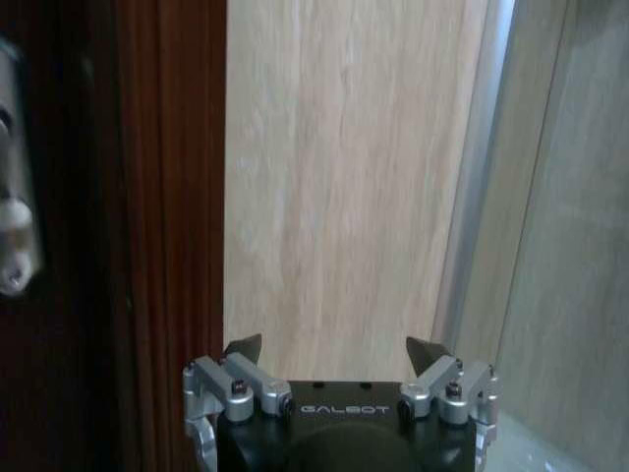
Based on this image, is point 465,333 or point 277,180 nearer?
point 277,180

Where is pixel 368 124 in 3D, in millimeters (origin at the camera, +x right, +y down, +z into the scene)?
(57, -98, 371)

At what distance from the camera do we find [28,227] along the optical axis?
247 mm

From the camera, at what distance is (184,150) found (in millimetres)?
215

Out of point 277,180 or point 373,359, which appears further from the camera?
point 373,359

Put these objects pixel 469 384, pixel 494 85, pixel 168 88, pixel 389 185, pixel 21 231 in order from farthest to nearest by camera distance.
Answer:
pixel 494 85 → pixel 389 185 → pixel 21 231 → pixel 168 88 → pixel 469 384

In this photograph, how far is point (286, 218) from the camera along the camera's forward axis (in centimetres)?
31.5

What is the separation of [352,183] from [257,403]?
272 millimetres

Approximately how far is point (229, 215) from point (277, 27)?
0.123m

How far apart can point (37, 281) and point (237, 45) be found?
0.695ft

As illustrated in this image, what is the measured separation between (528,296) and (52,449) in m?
0.694

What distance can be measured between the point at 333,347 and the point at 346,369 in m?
0.050

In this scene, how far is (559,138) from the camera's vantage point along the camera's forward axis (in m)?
0.545

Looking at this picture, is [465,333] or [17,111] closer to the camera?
[17,111]

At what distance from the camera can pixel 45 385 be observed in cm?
27.3

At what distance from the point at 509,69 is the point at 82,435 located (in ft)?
2.231

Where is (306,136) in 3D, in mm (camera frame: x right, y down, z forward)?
(-12, -74, 310)

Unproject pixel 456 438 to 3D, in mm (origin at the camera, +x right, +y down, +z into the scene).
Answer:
(49, 53, 113)

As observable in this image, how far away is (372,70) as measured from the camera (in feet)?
1.176

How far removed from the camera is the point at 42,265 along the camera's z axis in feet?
0.840

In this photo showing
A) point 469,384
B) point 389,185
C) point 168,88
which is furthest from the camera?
point 389,185

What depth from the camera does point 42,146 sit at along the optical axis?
0.238 meters

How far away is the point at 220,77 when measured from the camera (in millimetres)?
220
